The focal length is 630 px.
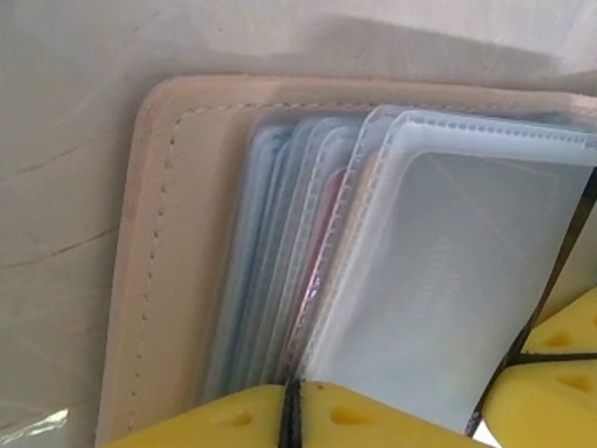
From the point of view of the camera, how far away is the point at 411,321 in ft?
0.349

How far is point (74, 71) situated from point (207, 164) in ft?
0.066

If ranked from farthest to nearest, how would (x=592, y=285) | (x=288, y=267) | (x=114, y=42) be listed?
(x=592, y=285), (x=288, y=267), (x=114, y=42)

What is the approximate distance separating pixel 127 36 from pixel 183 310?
0.124 ft

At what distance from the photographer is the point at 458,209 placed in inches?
3.90

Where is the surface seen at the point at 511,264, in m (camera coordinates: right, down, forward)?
(0.039, 0.007, 0.118)

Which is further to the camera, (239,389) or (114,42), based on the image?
(239,389)

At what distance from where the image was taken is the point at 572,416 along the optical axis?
0.120 meters

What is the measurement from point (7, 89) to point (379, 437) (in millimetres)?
55

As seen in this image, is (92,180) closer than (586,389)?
Yes

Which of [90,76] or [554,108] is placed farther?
[554,108]

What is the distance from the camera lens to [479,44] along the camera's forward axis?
0.099 metres

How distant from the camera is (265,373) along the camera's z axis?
9.2 centimetres

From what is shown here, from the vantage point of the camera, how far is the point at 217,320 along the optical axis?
8.7cm

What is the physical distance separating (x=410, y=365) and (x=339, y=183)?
0.045 meters

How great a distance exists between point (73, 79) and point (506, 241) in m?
0.080

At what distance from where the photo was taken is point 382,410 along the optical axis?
0.263 feet

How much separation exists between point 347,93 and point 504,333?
68 mm

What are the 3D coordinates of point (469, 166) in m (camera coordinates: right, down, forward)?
(0.026, -0.009, 0.096)

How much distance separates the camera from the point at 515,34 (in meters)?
0.103

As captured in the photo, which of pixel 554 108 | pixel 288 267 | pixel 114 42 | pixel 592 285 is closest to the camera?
pixel 114 42

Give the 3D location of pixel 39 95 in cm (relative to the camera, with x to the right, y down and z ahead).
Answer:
(-2.6, -1.3, 6.2)

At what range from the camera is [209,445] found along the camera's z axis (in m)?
0.072
